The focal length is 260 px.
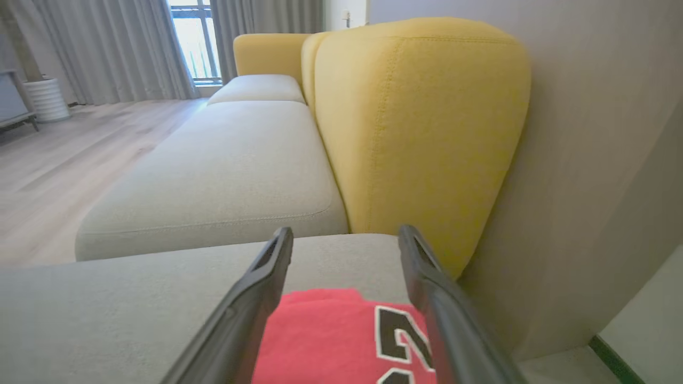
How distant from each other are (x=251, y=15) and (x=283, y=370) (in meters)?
3.578

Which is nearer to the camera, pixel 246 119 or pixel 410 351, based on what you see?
pixel 410 351

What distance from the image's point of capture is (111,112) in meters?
2.608

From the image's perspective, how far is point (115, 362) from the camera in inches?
9.31

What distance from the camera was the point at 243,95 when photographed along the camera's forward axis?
4.768 feet

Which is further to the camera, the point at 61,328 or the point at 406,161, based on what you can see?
the point at 406,161

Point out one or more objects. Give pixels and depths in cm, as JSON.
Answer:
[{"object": "grey wall", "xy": [587, 159], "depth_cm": 37.9}, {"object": "garment", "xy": [330, 336], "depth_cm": 20.4}]

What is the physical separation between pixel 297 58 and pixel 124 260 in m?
2.363

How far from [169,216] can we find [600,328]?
36.18 inches

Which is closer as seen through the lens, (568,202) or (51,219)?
(568,202)

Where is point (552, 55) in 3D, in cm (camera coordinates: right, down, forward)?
(34.1, -25.7, 41.0)

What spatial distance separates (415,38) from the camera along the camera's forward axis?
386 mm

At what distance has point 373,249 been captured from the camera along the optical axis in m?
0.412

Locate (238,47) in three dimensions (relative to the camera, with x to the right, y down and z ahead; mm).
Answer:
(-880, -1411, 2206)

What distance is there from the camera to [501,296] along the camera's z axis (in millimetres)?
578

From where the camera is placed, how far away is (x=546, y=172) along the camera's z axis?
0.445 metres

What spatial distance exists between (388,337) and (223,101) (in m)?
1.553

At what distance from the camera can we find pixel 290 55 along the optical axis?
2.255 metres
